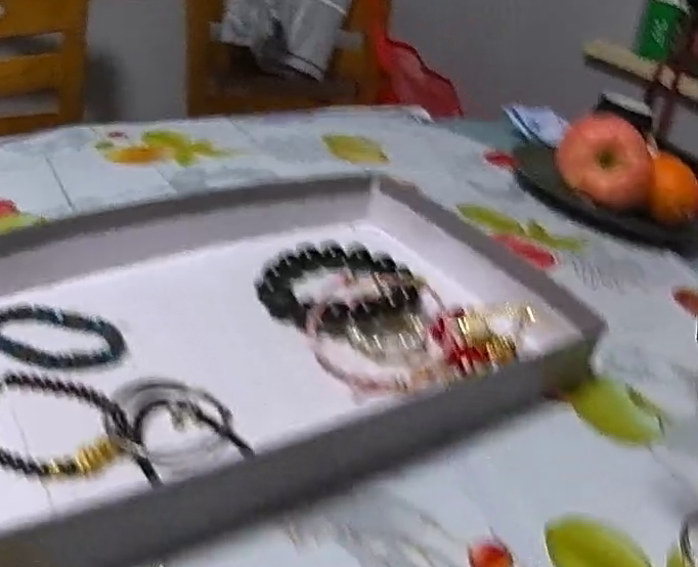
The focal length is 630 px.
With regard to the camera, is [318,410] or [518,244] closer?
[318,410]

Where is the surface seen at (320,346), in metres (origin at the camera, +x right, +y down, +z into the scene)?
(-0.013, 0.029, 0.295)

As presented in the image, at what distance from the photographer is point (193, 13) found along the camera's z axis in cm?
111.6

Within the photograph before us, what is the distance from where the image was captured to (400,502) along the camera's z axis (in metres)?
0.220

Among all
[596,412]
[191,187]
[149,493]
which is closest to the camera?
[149,493]

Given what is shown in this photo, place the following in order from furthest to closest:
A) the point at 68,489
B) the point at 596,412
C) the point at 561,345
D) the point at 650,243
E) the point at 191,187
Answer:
the point at 650,243, the point at 191,187, the point at 596,412, the point at 561,345, the point at 68,489

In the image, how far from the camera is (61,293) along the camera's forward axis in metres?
0.304

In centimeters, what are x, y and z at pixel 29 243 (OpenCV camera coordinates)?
(-16.2, -2.7, 29.5)

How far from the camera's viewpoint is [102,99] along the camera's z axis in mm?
1239

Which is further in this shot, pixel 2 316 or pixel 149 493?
pixel 2 316

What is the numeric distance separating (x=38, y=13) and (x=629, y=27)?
1.053m

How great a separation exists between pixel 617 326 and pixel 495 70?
110.1 centimetres

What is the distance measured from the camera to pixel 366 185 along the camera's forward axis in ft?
1.361

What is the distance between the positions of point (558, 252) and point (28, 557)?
41.3 centimetres

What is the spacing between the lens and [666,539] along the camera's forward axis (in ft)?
0.721

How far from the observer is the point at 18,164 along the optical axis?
0.473 m

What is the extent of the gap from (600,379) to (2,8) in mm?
1124

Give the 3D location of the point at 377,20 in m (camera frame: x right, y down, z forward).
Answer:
(0.064, -0.554, 1.241)

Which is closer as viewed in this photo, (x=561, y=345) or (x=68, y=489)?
(x=68, y=489)

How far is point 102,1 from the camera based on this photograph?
1139mm

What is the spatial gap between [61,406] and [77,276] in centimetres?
10.6

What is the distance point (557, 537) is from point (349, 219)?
0.842 feet

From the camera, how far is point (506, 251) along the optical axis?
345mm
